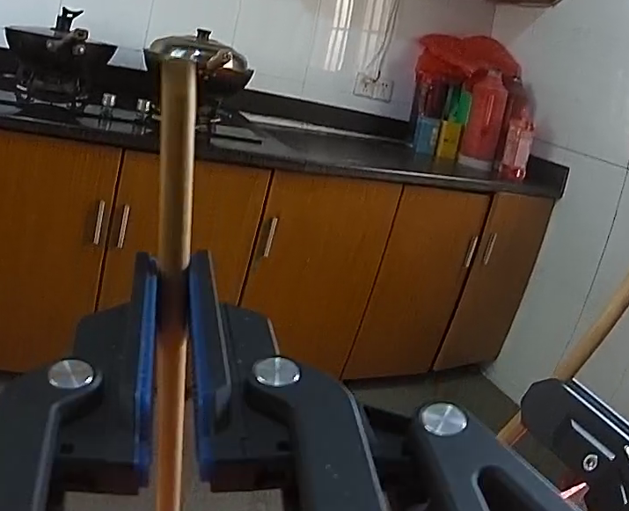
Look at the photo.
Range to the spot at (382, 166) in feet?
Looks like 5.0 feet.
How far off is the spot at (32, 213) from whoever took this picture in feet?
That's 3.7 feet.
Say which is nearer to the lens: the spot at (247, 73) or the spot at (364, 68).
That would be the spot at (247, 73).
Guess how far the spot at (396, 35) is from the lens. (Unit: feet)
I'd say 6.5 feet.
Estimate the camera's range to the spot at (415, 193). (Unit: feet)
It's about 5.2 feet away.
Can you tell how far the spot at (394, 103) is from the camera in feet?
6.9 feet or so.
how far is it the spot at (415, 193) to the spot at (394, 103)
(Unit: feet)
Around 2.2 feet, point to point.
